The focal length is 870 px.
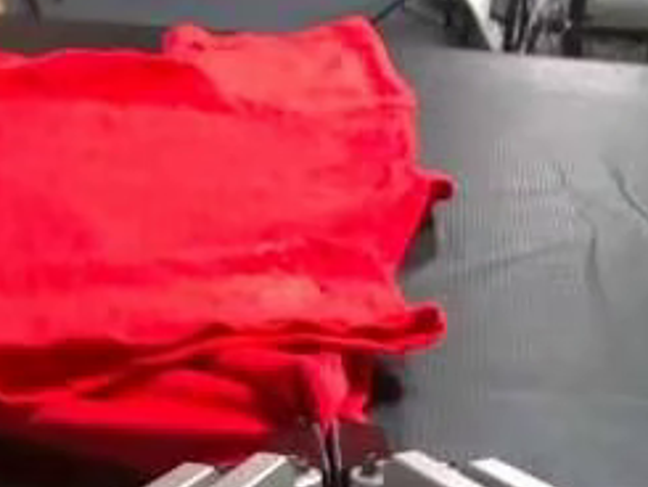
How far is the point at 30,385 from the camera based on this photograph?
249mm

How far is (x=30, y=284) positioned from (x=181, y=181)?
110 millimetres

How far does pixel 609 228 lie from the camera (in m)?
0.382

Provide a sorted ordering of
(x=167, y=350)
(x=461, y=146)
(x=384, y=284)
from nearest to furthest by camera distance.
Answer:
(x=167, y=350) < (x=384, y=284) < (x=461, y=146)

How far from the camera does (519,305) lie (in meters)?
0.330

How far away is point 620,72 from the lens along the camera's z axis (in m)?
0.557

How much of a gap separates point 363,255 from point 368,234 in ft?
0.106

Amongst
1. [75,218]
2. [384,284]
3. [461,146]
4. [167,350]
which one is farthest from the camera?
[461,146]

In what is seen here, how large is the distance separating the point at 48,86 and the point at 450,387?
0.989 feet

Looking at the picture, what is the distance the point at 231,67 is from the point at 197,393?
279 mm

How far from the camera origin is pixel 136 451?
0.256 m

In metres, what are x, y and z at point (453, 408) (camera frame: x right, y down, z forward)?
(0.041, 0.052, 0.279)

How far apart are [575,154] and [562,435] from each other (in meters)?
0.214

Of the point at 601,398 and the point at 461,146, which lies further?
the point at 461,146

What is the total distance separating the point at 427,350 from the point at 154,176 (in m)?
0.153

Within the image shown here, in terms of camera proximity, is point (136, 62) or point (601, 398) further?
point (136, 62)

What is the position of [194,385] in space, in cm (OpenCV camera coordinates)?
(-3.9, 4.2, 25.6)

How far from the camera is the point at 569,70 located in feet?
1.835

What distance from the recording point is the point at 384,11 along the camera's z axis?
3.438m

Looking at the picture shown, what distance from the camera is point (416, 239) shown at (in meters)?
0.371

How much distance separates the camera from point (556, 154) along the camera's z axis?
449mm

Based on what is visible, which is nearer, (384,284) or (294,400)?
(294,400)

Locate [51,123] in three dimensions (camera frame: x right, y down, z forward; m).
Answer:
(-0.137, -0.060, 0.431)
